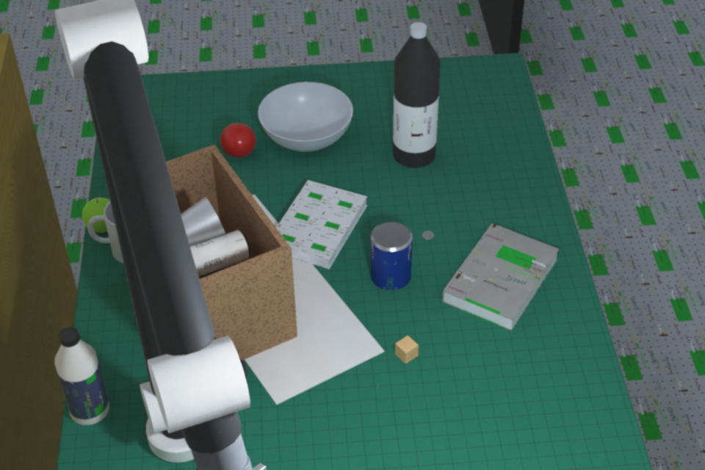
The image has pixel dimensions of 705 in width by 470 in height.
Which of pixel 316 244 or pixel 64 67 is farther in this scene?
pixel 64 67

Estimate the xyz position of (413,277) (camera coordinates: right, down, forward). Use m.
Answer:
(0.111, 0.079, 2.131)

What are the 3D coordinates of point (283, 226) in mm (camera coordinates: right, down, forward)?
(-131, -16, 2194)

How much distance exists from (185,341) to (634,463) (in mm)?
922

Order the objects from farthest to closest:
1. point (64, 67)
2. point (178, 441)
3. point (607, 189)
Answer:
point (64, 67) > point (607, 189) > point (178, 441)

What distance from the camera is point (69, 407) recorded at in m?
1.889

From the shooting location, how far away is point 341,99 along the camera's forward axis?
242.5cm

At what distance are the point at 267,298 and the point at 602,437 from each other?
0.591m

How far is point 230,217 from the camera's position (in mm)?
2096

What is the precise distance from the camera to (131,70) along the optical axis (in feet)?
4.310

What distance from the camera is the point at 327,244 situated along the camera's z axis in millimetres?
2158

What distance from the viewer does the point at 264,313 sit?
1.947 m

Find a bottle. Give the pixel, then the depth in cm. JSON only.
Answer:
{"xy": [416, 100], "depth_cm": 222.6}

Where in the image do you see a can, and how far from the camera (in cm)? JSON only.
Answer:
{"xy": [220, 252], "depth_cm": 195.5}

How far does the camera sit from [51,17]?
433.5 cm

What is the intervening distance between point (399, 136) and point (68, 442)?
879 mm

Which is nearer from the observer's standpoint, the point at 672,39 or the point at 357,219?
the point at 357,219

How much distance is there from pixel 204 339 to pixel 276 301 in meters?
0.727

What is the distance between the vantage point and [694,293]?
331.3 cm
